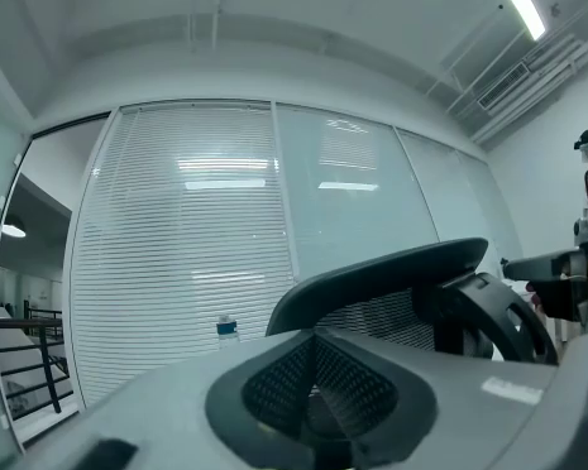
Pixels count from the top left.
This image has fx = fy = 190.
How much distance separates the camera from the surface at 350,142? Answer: 124.0 centimeters.
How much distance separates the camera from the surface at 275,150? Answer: 106.4 centimeters.
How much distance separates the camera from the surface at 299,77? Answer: 137.8 centimeters.
